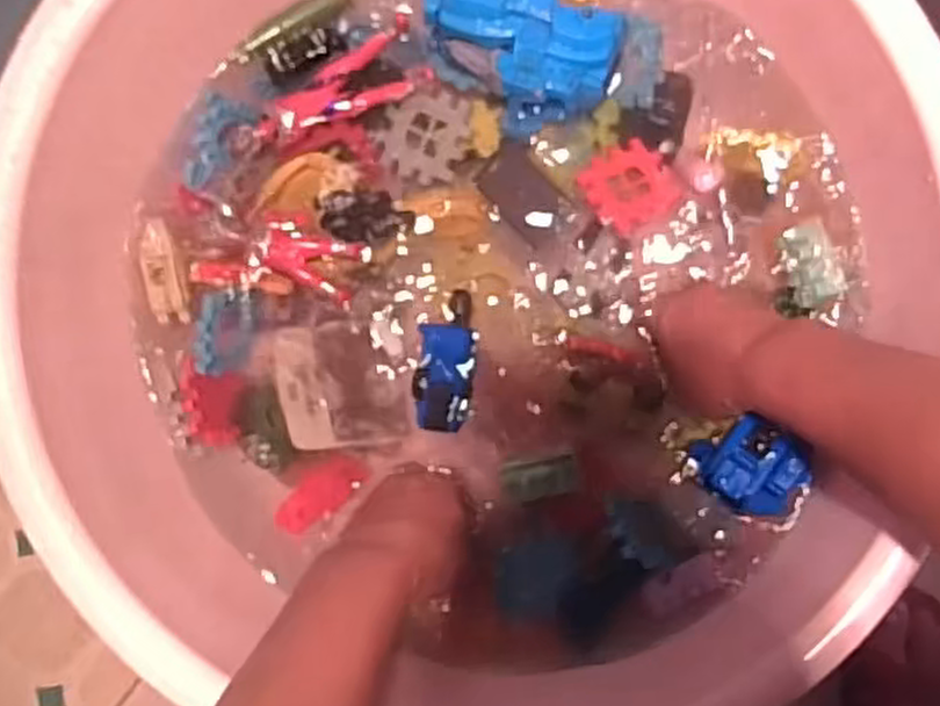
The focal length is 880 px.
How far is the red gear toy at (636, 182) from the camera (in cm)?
52.4
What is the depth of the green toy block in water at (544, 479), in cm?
53.0
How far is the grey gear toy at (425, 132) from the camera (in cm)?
52.8
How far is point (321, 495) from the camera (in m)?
0.550
